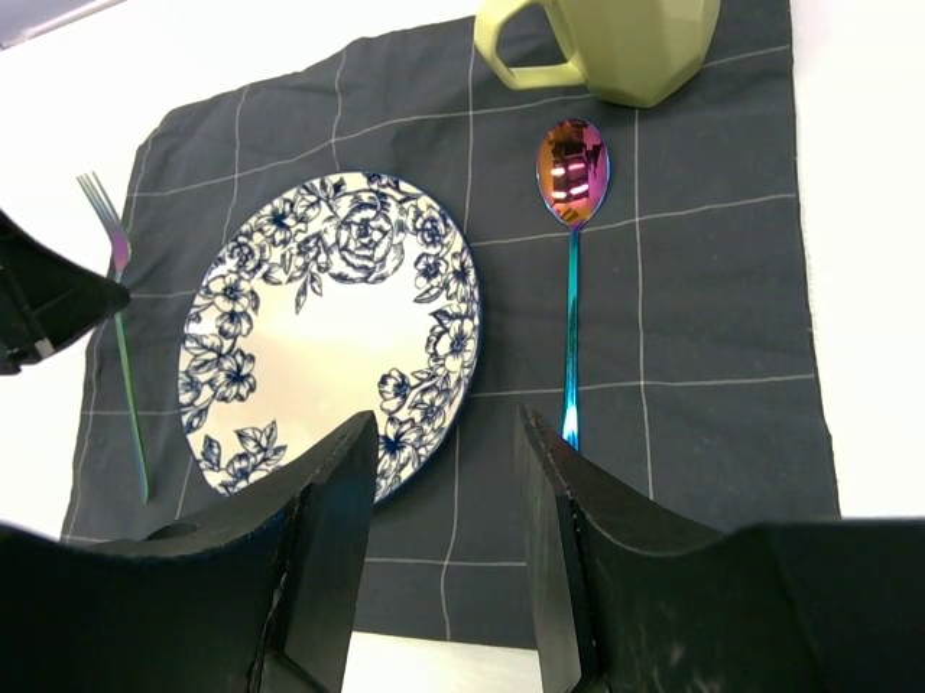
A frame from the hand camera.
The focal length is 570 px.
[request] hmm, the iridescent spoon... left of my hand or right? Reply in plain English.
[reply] right
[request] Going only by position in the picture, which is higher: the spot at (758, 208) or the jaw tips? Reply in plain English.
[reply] The spot at (758, 208) is higher in the picture.
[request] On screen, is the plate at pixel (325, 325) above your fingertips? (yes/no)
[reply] Yes.
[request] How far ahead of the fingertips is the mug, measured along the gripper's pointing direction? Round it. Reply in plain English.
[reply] Approx. 19 cm.
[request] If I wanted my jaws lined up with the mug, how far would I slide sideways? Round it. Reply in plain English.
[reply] Looks like 7 cm to the right.
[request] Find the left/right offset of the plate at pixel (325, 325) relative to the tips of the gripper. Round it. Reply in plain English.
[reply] Probably 8 cm to the left.
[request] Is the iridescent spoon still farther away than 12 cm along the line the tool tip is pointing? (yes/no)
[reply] Yes
